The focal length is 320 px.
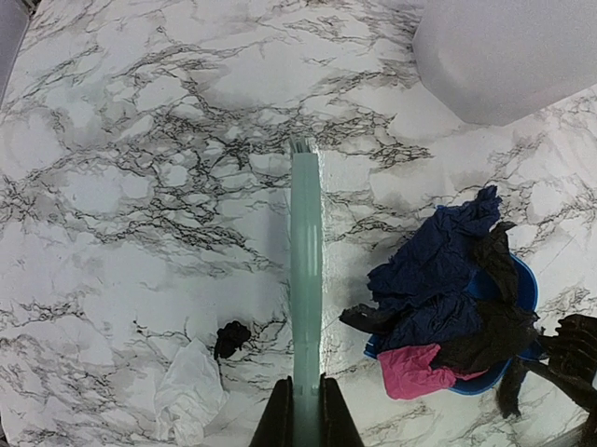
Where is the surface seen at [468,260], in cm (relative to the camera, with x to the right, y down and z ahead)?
(11.8, 2.2, 20.5)

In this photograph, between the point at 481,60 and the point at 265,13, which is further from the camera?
the point at 265,13

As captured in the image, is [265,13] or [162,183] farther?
[265,13]

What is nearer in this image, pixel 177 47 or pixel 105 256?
pixel 105 256

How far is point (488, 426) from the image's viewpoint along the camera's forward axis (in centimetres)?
27.7

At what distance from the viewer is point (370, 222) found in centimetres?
28.9

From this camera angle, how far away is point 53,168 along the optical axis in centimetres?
27.0

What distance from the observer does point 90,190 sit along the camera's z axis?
272 millimetres

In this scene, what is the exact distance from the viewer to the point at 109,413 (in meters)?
0.250

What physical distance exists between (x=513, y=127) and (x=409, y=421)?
1.182ft

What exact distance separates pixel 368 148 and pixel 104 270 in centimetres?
28.8

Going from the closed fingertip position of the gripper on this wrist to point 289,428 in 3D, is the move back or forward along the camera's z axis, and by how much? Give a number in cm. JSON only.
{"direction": "back", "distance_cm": 2.0}

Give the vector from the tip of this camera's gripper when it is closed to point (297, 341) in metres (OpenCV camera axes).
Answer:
(-0.003, -0.019, 0.000)

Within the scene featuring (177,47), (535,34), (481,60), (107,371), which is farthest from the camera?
(177,47)

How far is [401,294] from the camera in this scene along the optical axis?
21.7 centimetres

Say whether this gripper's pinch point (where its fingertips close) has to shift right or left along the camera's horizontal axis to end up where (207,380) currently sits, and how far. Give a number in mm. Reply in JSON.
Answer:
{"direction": "left", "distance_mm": 85}

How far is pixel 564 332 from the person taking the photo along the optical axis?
0.407 feet

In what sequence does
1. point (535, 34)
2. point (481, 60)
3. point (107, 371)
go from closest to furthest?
point (535, 34), point (481, 60), point (107, 371)

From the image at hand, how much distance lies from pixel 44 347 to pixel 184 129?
11.37 inches

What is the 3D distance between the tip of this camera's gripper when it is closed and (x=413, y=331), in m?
0.130

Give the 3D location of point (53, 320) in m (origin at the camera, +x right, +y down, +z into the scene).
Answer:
(-0.270, 0.098, 0.255)

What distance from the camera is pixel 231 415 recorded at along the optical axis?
26.1cm

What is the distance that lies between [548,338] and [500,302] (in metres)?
0.061

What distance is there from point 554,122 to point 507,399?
369mm

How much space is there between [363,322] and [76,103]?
379 mm

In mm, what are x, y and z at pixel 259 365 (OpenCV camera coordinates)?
(-41, 125, 269)

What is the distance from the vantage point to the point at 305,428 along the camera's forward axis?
0.073m
